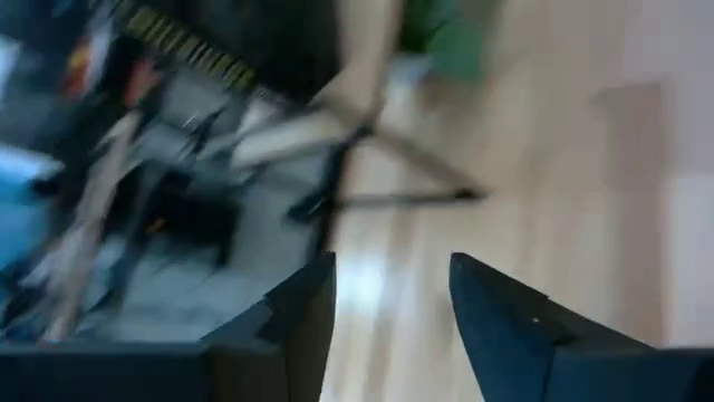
<question>Judging by depth only, is the point at 23,366 nearer to the viewer than the point at 252,326?</question>
<answer>Yep</answer>
<question>Please tell me the depth of the point at 414,297 as seen from the camera. Reply in plain English.</question>
<answer>Maybe 34.3 centimeters.</answer>
<question>between the point at 695,36 and the point at 415,335 which is further from camera
Reply in plain English.</question>
<answer>The point at 415,335, I'd say.</answer>
<question>Tell me how far into the scene the point at 618,203 sits, measured from the camera. Reply in plain English.</question>
<answer>Roughly 24.6 centimeters.</answer>
<question>how far between the point at 695,36 and the point at 23,366
Reply in plain English.</question>
<answer>About 35.4 centimeters.</answer>
<question>Depth estimate for the point at 502,237, please. Reply in plain English.</question>
<answer>It's 29.8 centimeters away.</answer>
<question>Measure the point at 415,335 to the point at 502,237, straight line. Reply in plain English.</question>
<answer>My estimate is 11.9 centimeters.</answer>
